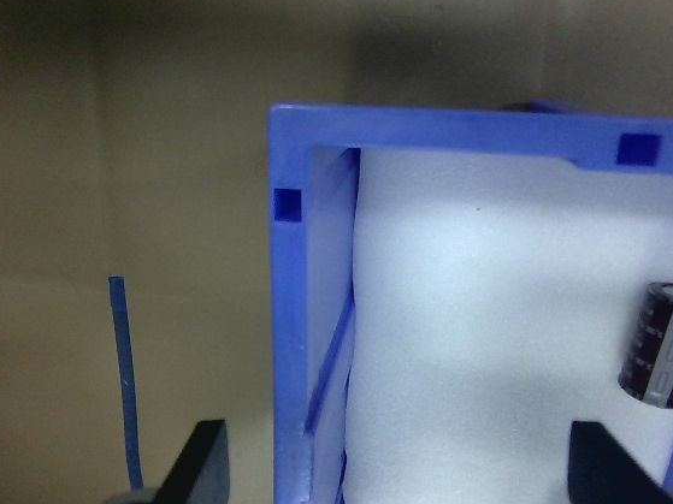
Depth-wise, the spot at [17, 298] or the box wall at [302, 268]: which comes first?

The box wall at [302, 268]

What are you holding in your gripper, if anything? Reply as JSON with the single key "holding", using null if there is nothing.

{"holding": null}

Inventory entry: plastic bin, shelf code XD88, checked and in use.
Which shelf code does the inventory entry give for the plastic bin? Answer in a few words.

Shelf code XD88

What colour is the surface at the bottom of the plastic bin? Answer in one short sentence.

The bottom of the bin is white.

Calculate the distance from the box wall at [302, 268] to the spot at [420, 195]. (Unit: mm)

~115 mm

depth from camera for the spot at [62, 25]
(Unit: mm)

~298 mm

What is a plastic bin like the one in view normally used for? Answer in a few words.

Storing or carrying small items

